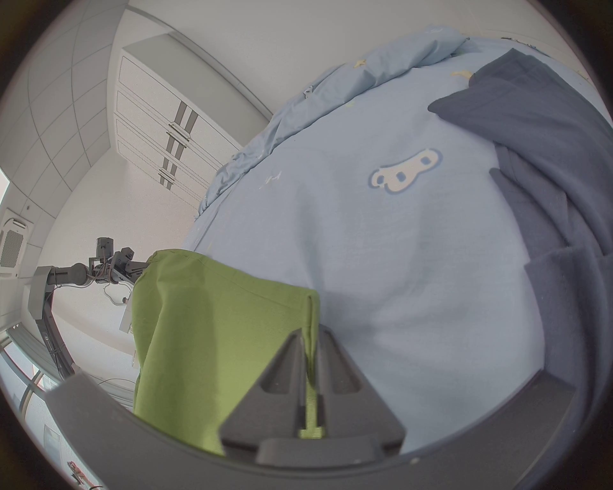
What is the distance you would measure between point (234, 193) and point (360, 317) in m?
0.512

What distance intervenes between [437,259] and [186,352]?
21.9cm

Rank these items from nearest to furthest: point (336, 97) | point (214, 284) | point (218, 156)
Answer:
point (214, 284) → point (336, 97) → point (218, 156)

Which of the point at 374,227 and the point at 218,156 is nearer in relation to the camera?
the point at 374,227

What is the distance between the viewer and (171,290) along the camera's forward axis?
0.172 metres

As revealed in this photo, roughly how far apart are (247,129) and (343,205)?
57.12 inches

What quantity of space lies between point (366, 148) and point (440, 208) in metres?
0.105

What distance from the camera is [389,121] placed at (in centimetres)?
14.1

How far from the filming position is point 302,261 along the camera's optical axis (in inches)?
4.62

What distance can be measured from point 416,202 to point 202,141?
157.7 cm

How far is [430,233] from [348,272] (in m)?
0.047

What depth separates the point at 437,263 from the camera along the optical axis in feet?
0.197

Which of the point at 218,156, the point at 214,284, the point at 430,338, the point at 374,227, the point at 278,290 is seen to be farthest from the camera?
the point at 218,156

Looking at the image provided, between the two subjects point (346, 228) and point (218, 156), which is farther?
point (218, 156)

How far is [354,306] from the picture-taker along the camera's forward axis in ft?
0.249

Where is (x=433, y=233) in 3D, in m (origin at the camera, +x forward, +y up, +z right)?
(0.067, 0.005, 0.062)

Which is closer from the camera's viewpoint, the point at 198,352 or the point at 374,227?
the point at 374,227

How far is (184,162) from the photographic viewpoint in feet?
4.322

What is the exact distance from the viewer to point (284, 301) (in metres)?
0.103

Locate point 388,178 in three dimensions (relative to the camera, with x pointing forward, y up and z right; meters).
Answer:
(0.104, 0.047, 0.058)

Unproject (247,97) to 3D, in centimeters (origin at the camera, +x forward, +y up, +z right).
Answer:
(113.0, 132.6, -52.1)

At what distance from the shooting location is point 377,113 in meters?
0.169

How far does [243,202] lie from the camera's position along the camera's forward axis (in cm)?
31.9
